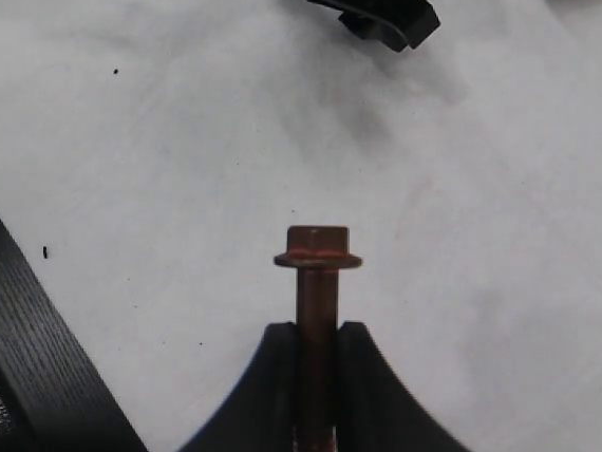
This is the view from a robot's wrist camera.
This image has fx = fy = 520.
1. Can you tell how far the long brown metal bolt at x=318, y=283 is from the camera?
10.9 centimetres
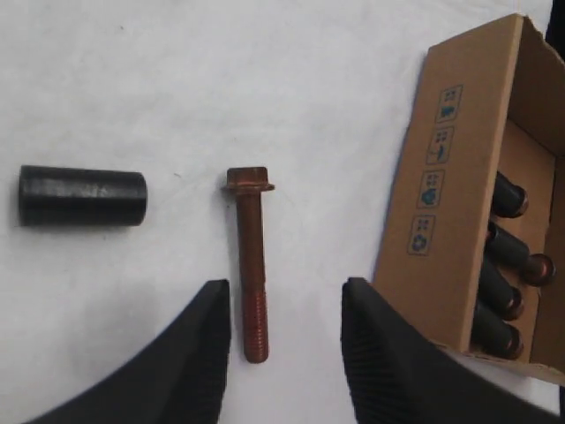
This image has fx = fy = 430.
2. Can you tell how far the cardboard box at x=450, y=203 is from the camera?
18.6 centimetres
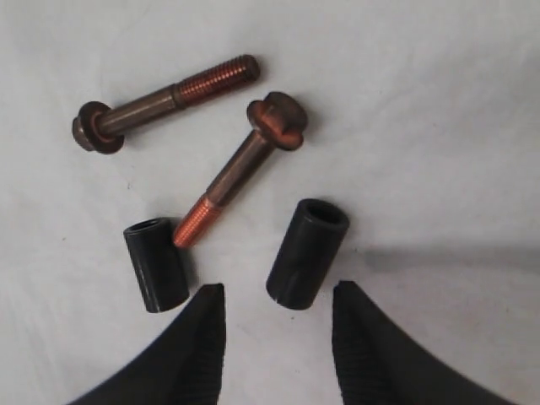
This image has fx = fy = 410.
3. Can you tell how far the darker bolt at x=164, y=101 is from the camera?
14.0 centimetres
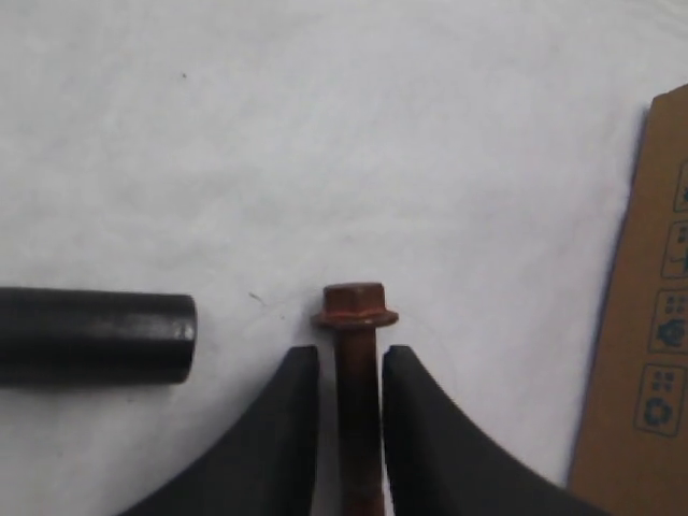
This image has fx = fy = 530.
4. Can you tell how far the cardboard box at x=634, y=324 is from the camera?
15.2 centimetres
